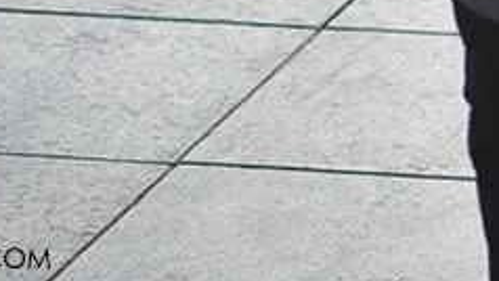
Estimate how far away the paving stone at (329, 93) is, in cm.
729.2
